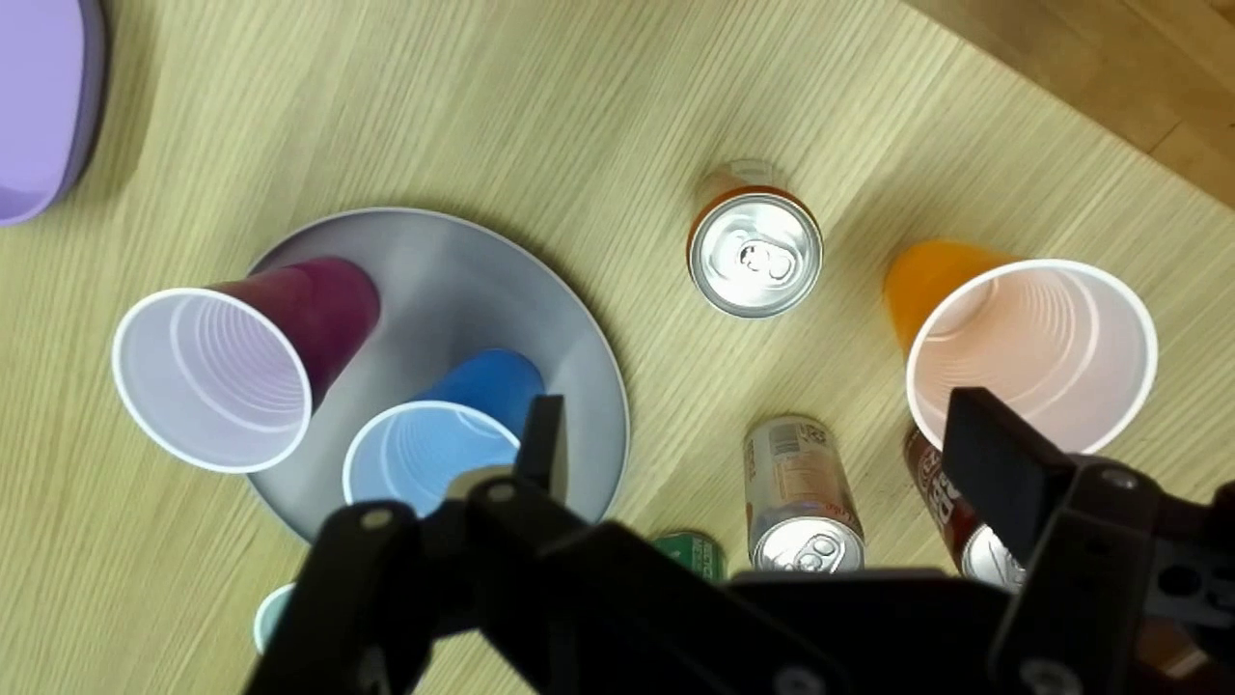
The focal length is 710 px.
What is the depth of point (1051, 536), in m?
0.096
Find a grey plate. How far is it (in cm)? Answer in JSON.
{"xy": [464, 279], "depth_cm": 41.8}
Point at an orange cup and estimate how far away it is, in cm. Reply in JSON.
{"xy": [1023, 339], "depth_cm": 35.5}
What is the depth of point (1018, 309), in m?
0.365
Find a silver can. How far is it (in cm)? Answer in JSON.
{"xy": [802, 487], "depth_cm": 35.4}
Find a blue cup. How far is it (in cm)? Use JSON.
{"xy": [435, 443], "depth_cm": 40.3}
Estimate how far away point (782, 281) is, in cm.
29.6
